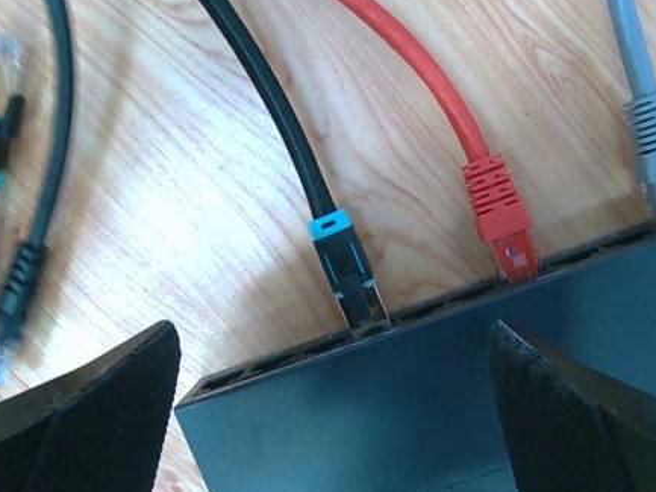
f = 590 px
Question: What is the distance between the camera and the point at x=653, y=105? Answer in a sentence.
Answer: Relative to the camera, the point at x=653, y=105 sits at a depth of 14.5 cm.

Question: Range to the switch located at x=450, y=403? Answer in a sentence. If it isn't there, say "n/a".
Answer: From the viewpoint of this photo, the switch located at x=450, y=403 is 15.3 cm away.

Question: Compute the depth of the point at x=209, y=244 in camera coordinates. Answer in a sentence.
Answer: Measured from the camera, the point at x=209, y=244 is 17.9 cm away.

